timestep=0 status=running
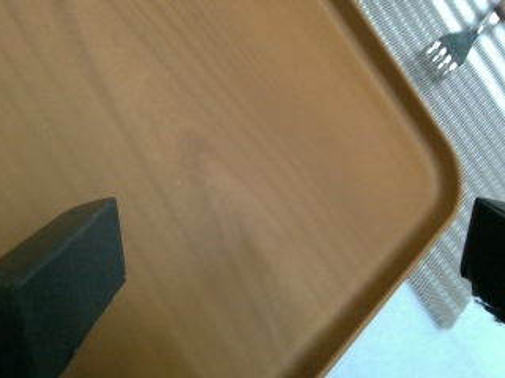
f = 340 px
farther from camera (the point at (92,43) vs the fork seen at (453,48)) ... fork seen at (453,48)
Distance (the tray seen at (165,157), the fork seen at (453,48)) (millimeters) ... 213
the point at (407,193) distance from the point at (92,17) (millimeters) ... 175
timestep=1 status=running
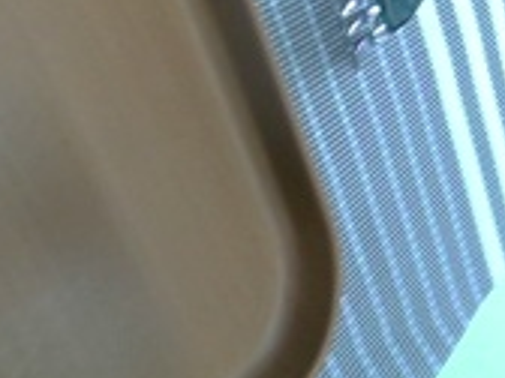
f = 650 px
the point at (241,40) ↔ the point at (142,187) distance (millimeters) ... 41
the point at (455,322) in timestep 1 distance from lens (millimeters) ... 236
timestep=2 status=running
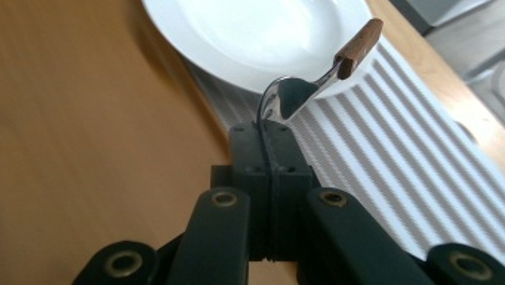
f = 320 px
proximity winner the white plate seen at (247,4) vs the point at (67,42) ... point at (67,42)
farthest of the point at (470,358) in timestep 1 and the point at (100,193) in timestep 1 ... point at (470,358) in timestep 1
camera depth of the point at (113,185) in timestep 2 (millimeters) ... 186
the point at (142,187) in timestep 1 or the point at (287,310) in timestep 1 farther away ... point at (287,310) in timestep 1
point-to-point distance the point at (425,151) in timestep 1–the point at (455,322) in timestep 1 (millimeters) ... 62
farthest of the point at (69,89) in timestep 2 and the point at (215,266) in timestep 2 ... point at (69,89) in timestep 2
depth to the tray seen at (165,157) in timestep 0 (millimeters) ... 144
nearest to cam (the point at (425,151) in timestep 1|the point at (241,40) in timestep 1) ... point at (241,40) in timestep 1
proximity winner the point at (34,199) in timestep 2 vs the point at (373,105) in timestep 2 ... point at (34,199) in timestep 2
